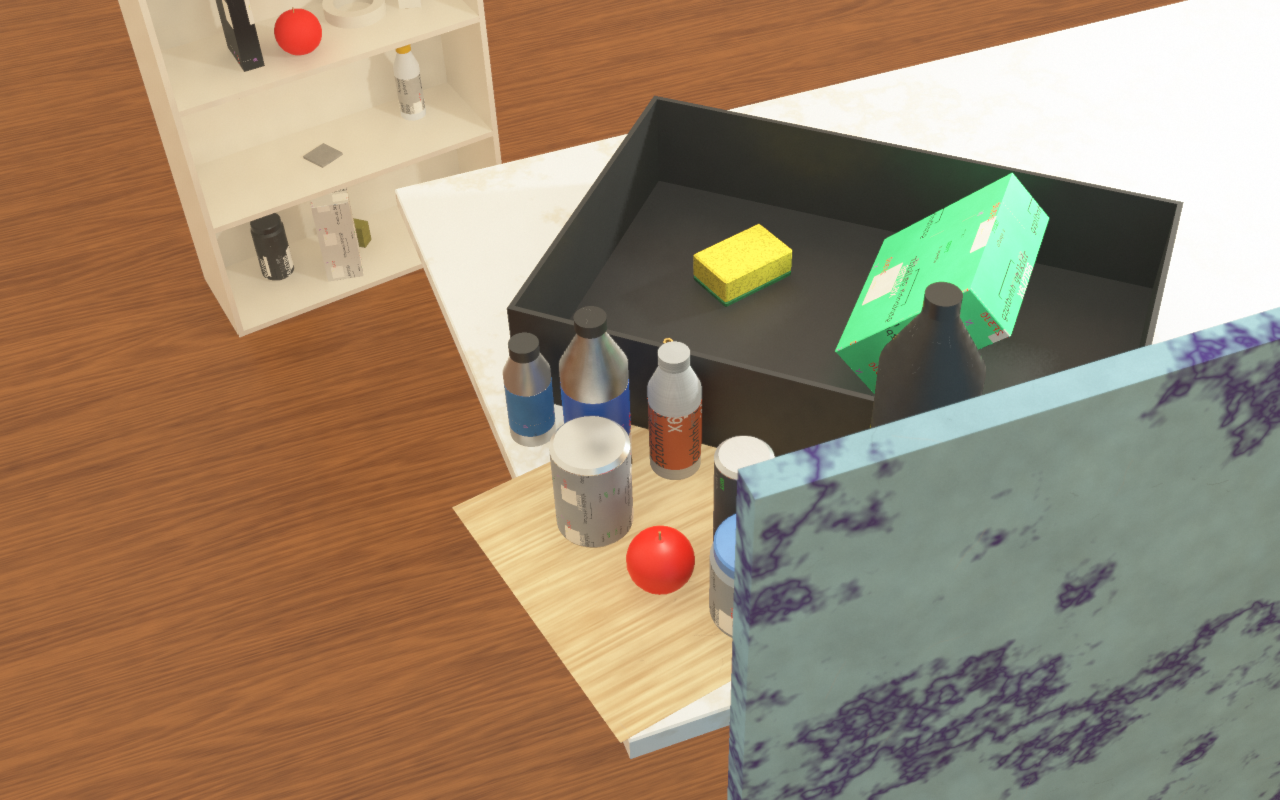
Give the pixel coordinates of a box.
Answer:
[956,252]

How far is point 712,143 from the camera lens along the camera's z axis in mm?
1706

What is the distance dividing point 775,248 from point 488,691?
0.968 metres

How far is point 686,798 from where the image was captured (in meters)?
2.114

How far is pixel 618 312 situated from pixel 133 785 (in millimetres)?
1129

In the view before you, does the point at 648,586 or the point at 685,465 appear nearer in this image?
the point at 648,586

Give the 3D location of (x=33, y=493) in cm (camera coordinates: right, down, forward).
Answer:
(-107.4, 16.6, 257.2)

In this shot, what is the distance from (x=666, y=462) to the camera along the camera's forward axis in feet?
4.643

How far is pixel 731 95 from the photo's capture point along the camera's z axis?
3402 millimetres

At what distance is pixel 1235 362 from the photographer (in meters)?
0.718

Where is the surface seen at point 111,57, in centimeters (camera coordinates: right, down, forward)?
(-130.8, -84.8, 359.4)

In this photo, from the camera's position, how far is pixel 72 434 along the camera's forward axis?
8.768 feet

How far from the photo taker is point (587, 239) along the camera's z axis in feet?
5.217

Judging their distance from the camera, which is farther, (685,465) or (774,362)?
(774,362)

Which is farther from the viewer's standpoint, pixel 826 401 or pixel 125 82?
pixel 125 82

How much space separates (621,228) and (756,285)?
7.19 inches

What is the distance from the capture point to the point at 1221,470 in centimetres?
78.3

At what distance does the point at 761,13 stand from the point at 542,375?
2.472 m
